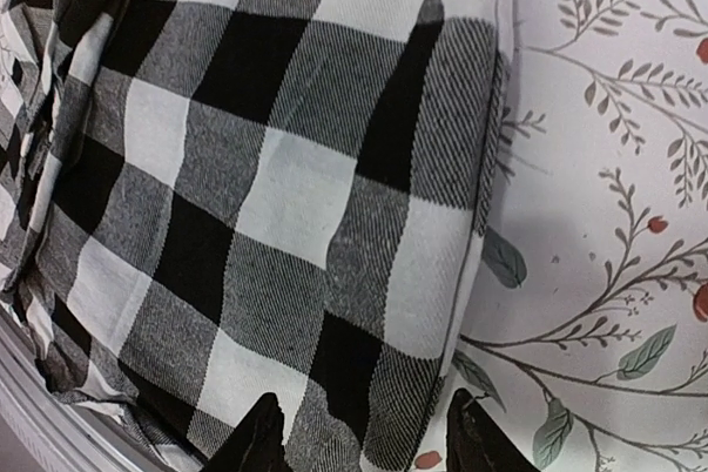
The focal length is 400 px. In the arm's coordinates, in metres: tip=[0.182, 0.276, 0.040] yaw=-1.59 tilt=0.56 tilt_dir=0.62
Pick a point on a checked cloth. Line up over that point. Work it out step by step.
Checked cloth: pixel (241, 139)
Where the gripper would land: (378, 391)
Gap right in the image ≈ -0.052 m
Gap up in the image ≈ 0.075 m
Image right, in the arm's axes = (cos(yaw), sin(yaw)) = (cos(-1.59), sin(-1.59)) = (-0.019, -1.000)
Image up, in the arm's axes = (-sin(yaw), cos(yaw)) = (1.000, -0.019)
Move = gap right × image right + gap up × image up = -0.052 × (-0.019, -1.000) + 0.075 × (1.000, -0.019) = (0.076, 0.051) m
New position = tip + move = (0.182, 0.276) + (0.076, 0.051) = (0.258, 0.327) m
Distance to move = √(0.076² + 0.051²) = 0.092 m
Already lined up (within 0.02 m)? 0.092 ≥ 0.02, so no
